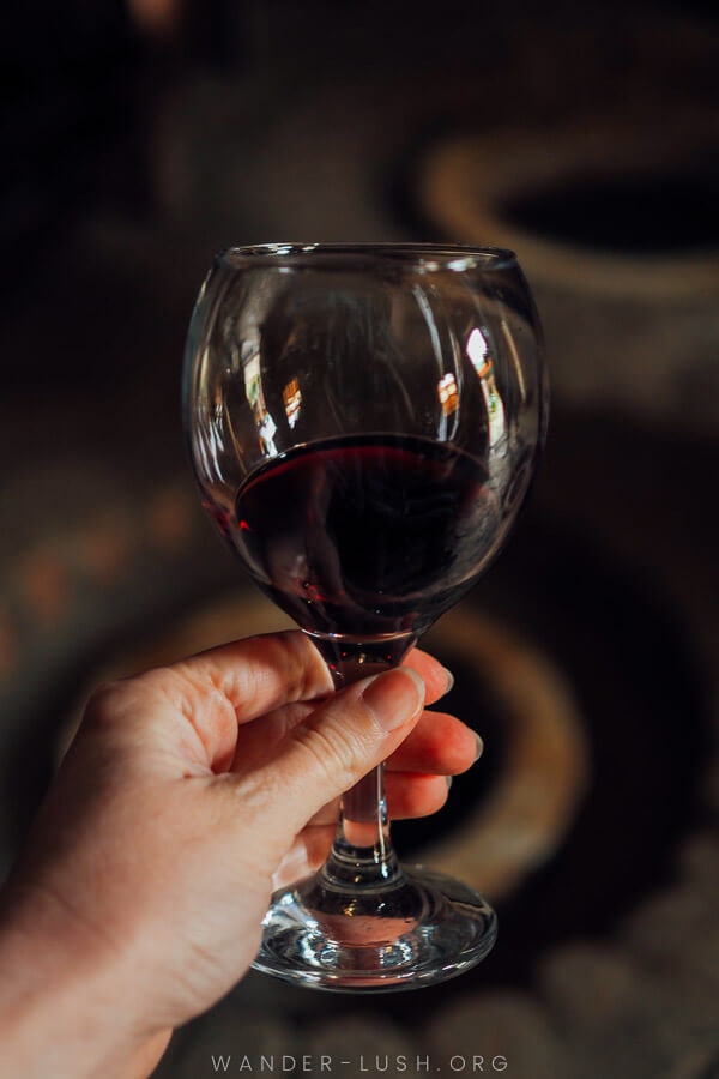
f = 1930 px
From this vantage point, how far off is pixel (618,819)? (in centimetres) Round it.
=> roughly 55 cm
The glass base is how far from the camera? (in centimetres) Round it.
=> roughly 44 cm
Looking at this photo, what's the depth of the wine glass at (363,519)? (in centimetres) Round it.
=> roughly 40 cm
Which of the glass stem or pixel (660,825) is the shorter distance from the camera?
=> the glass stem
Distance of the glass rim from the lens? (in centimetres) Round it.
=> roughly 40 cm
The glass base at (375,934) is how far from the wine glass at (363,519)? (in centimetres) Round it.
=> roughly 10 cm
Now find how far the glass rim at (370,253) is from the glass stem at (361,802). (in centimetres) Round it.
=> roughly 13 cm
